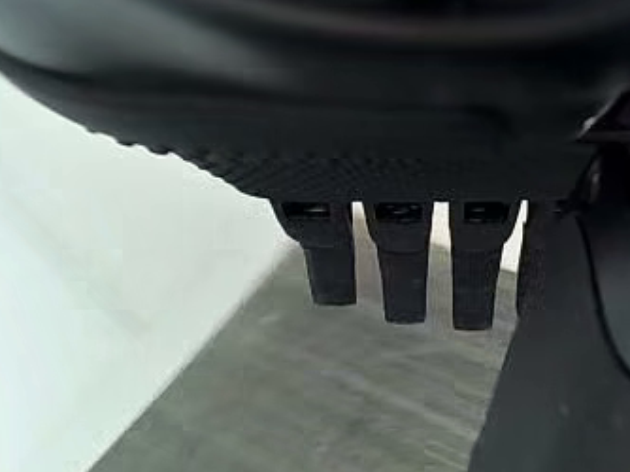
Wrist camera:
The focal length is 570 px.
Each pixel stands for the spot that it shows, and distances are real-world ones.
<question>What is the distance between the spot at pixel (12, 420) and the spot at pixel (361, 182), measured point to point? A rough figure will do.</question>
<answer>~734 mm</answer>
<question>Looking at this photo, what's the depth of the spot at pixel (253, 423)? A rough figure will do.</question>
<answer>~751 mm</answer>
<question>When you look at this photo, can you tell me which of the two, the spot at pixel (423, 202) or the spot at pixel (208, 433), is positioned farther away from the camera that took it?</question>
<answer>the spot at pixel (208, 433)</answer>
